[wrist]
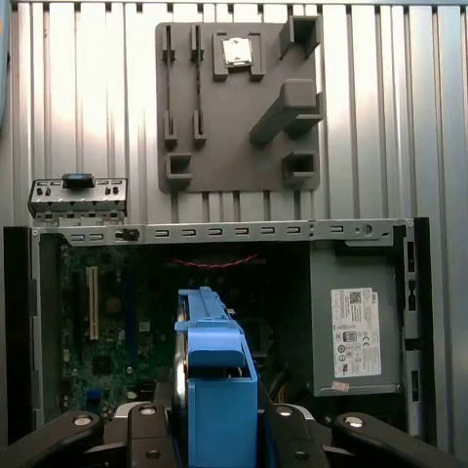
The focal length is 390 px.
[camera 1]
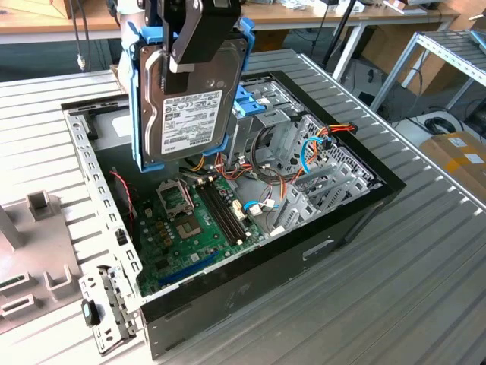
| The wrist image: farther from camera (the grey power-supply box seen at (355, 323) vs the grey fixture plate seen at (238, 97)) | the grey fixture plate |
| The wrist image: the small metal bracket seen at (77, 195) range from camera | 0.355 m |
